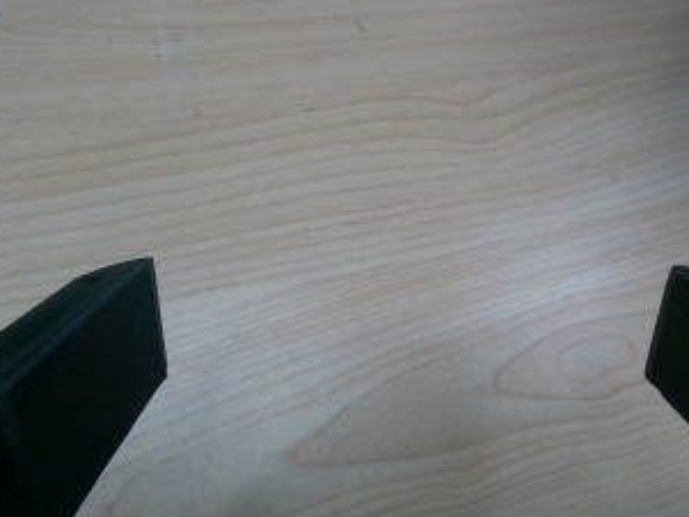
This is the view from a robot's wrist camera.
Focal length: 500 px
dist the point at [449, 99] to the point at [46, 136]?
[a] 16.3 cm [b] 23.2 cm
[a]
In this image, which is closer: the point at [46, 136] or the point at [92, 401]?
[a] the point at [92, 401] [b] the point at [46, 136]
[a]
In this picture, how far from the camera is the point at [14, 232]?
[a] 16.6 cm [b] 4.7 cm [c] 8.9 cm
[a]
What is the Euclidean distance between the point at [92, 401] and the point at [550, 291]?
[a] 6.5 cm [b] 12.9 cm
[b]
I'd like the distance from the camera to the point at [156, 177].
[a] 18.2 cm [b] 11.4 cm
[a]
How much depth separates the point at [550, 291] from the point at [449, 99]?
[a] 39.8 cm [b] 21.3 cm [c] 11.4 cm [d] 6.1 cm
[d]
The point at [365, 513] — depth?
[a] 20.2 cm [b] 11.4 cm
[b]
